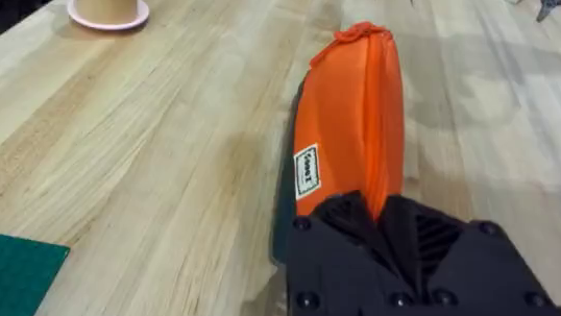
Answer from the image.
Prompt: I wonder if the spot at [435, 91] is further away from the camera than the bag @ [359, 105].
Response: Yep.

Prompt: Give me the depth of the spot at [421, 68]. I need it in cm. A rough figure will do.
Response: The distance between the lens and the spot at [421, 68] is 47 cm.

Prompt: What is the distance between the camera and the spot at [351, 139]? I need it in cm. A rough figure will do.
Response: The spot at [351, 139] sits 22 cm from the camera.

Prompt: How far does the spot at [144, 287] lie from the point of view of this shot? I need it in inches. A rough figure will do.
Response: The depth of the spot at [144, 287] is 9 in.

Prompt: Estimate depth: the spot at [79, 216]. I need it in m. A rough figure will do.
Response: The depth of the spot at [79, 216] is 0.25 m.

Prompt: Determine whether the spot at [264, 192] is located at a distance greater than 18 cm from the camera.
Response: Yep.

